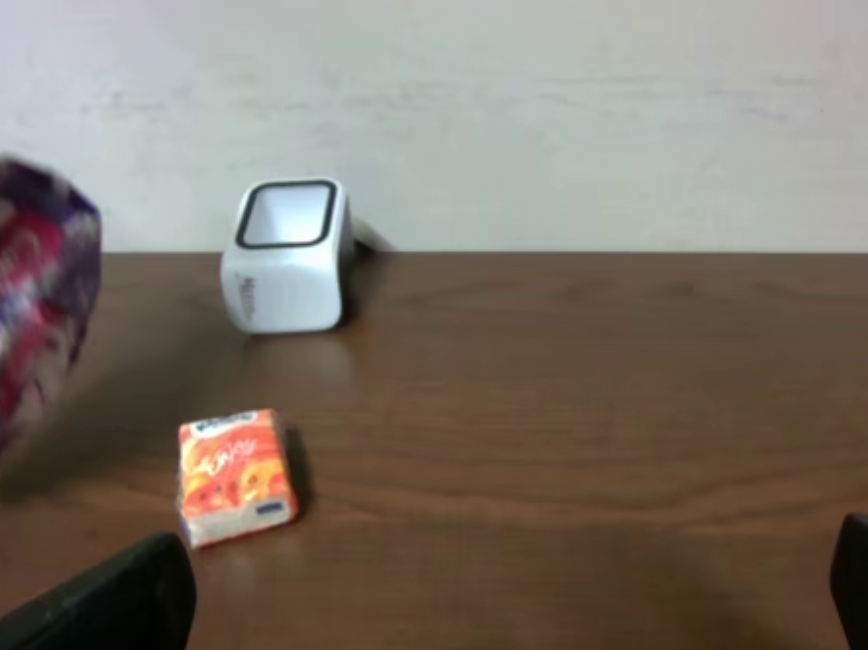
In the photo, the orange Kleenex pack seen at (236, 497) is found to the left of the gripper.
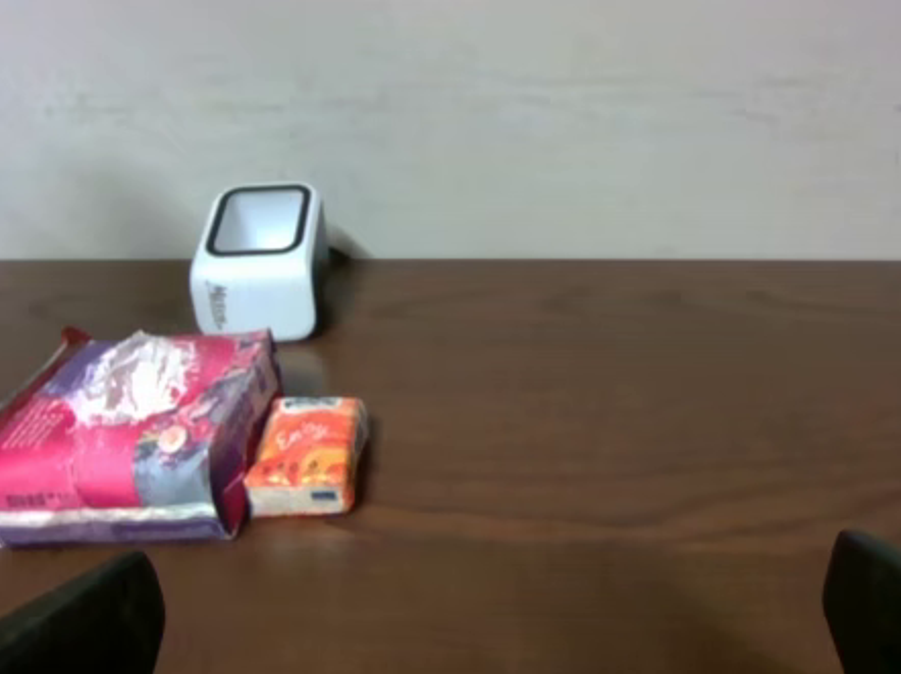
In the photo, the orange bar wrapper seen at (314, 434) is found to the left of the gripper.
